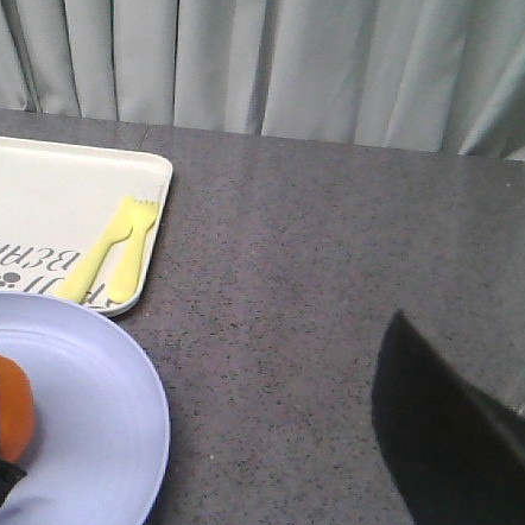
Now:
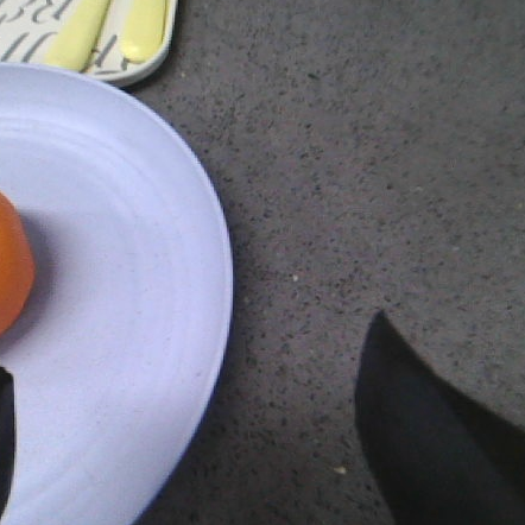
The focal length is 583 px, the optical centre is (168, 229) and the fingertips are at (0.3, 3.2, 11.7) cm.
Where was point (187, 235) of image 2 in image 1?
[141, 419]
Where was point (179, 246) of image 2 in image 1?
[135, 427]
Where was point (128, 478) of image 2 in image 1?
out of view
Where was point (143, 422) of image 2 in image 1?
out of view
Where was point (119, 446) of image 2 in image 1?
out of view
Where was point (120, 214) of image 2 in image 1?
[96, 401]
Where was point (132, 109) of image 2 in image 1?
[113, 330]
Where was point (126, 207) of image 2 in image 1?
[101, 397]
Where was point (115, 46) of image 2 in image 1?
[103, 291]
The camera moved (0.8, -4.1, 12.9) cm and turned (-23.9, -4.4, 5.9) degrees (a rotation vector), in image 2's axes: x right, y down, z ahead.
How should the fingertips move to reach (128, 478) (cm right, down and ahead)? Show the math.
In image 1: out of view, so can't triangulate
Estimated depth ≈ 18.4 cm
Right of the camera = (x - centre x) · depth / focal length = (128 - 168) · 18.4 / 583 = -1.3 cm
Down from the camera = (y - centre y) · depth / focal length = (478 - 229) · 18.4 / 583 = 7.9 cm
Offset = (right, down, depth) - fingertips = (-1.3, 7.9, 18.4) - (0.3, 3.2, 11.7) = (-1.6, 4.7, 6.7) cm
If I closed now, would that point be between the fingertips? no
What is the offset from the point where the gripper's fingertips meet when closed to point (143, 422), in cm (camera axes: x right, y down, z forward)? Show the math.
In image 1: out of view, so can't triangulate
Estimated depth ≈ 19.9 cm
Right of the camera = (x - centre x) · depth / focal length = (143 - 168) · 19.9 / 583 = -0.9 cm
Down from the camera = (y - centre y) · depth / focal length = (422 - 229) · 19.9 / 583 = 6.6 cm
Offset = (right, down, depth) - fingertips = (-0.9, 6.6, 19.9) - (0.3, 3.2, 11.7) = (-1.2, 3.4, 8.2) cm
If I closed now, would that point be between the fingertips? no
